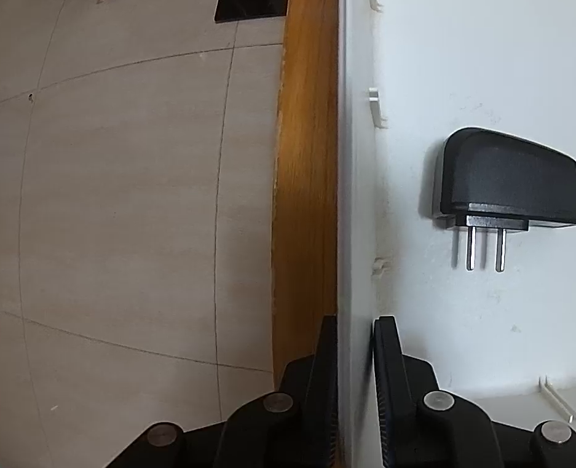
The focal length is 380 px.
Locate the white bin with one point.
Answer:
[540,5]

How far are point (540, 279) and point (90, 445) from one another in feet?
4.519

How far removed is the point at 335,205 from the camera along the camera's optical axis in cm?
15.4

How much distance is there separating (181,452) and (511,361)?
0.138 meters

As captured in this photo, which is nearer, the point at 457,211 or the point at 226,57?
the point at 457,211

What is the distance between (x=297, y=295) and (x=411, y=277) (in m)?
0.048

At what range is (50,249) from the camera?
3.352 feet

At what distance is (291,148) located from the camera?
15.9 cm

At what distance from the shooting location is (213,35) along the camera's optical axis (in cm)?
89.4

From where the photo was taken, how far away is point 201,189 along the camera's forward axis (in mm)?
892

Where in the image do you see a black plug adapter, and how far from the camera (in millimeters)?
[508,190], 118 millimeters

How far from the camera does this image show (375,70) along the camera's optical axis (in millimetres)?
152

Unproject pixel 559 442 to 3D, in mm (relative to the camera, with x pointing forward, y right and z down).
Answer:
(52, 52, 43)

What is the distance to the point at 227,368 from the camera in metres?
0.879

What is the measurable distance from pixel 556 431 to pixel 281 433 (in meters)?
0.059

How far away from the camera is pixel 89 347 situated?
987mm

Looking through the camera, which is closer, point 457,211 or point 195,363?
point 457,211

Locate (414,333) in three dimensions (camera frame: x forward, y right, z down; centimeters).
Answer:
(14.7, 5.1, 4.2)

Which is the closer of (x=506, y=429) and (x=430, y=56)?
(x=506, y=429)
